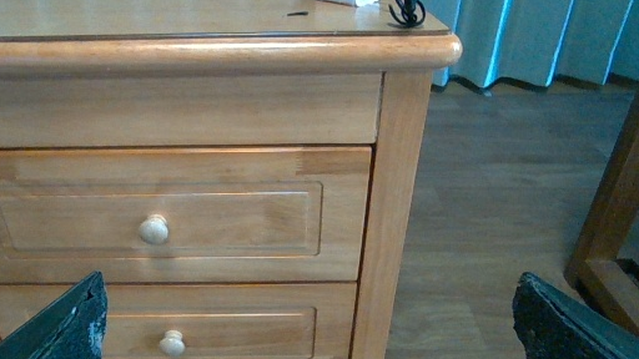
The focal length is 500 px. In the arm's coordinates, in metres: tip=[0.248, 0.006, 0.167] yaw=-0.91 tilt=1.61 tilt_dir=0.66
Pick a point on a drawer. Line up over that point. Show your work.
Drawer: at (156, 216)
Where the gripper would land: below the image
Error right in the image ≈ -0.106 m
Error up in the image ≈ 0.289 m
Image right, in the arm's axes = (cos(yaw), sin(yaw)) = (cos(-0.91), sin(-0.91)) = (0.614, -0.790)
Image up, in the arm's axes = (-sin(yaw), cos(yaw)) = (0.790, 0.614)
Move = error right * image right + error up * image up = -0.106 * (0.614, -0.790) + 0.289 * (0.790, 0.614) = (0.163, 0.261) m
Target = tip + move = (0.248, 0.006) + (0.163, 0.261) = (0.411, 0.267) m
Length of the move = sqrt(0.163^2 + 0.261^2) = 0.308 m
Lined up before the move (within 0.02 m)? 0.308 >= 0.02, so no
